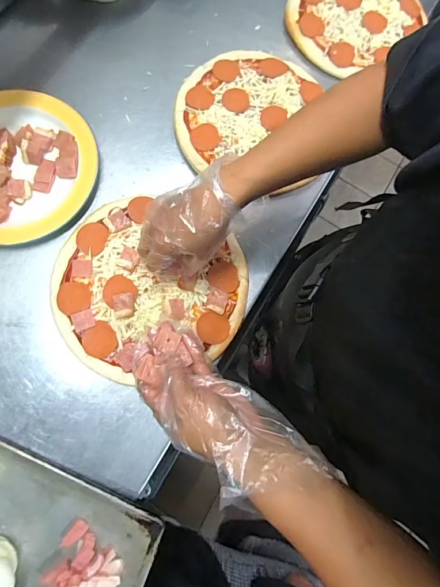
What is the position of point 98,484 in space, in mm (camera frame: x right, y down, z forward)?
(-152, 228, 456)

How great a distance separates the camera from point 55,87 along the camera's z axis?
517 millimetres

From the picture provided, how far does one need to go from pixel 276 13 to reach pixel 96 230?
541 millimetres

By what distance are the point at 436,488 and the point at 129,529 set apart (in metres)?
0.36

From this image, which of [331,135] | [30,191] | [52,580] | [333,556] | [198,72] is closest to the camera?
[333,556]

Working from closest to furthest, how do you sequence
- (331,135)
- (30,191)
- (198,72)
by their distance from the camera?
(331,135)
(30,191)
(198,72)

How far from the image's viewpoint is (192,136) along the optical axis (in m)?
0.51

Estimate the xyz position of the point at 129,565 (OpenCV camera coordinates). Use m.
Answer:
(-0.108, 0.311, 0.450)

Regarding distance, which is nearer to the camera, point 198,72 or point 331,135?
point 331,135

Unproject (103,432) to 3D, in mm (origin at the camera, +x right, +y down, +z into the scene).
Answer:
(-152, 173, 467)

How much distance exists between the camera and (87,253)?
0.47 meters

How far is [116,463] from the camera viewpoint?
1.532 ft

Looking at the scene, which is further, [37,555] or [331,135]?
[37,555]

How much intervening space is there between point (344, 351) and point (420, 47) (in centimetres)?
27.8

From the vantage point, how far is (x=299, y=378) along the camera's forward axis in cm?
35.9

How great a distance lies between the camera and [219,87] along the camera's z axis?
531mm

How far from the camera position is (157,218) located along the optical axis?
39.4cm

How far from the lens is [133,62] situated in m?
0.54

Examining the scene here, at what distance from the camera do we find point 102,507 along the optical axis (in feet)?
1.47

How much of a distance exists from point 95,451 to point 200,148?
17.28 inches

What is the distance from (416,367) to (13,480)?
1.515ft

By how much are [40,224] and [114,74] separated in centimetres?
28.2

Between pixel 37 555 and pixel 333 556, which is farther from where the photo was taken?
pixel 37 555
